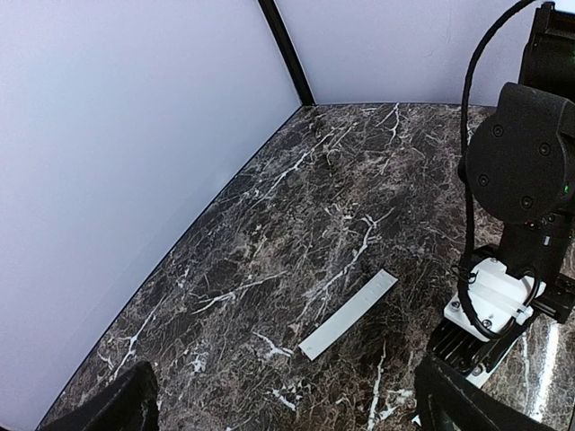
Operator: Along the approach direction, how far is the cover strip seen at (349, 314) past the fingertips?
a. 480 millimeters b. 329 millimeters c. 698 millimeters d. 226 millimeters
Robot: d
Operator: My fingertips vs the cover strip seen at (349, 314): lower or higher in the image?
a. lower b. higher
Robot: a
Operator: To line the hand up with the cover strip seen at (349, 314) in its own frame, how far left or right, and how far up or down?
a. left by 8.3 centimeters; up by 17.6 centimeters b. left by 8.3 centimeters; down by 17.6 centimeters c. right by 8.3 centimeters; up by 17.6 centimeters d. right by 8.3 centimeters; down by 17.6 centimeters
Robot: d
